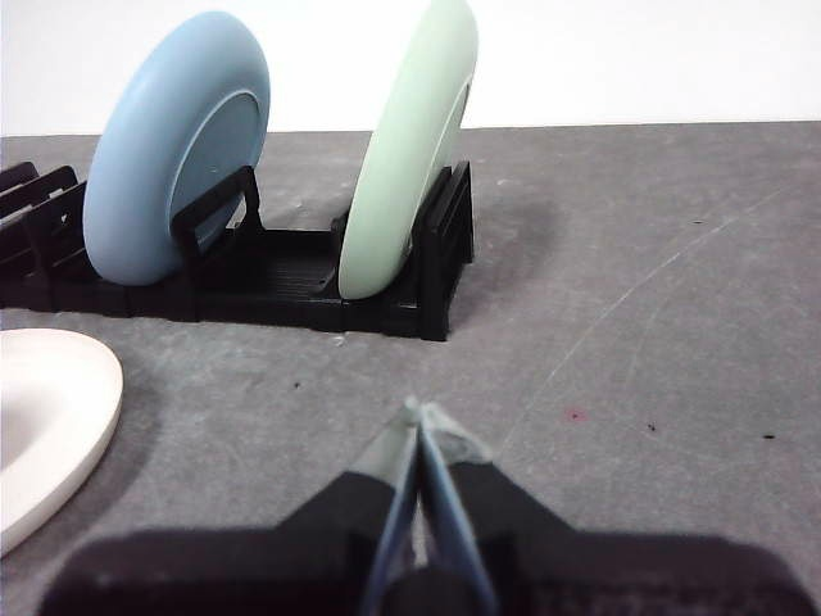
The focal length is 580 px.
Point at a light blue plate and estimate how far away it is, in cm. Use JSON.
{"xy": [189, 121], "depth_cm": 33.9}
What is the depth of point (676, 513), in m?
0.248
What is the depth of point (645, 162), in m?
0.595
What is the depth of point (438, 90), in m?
0.286
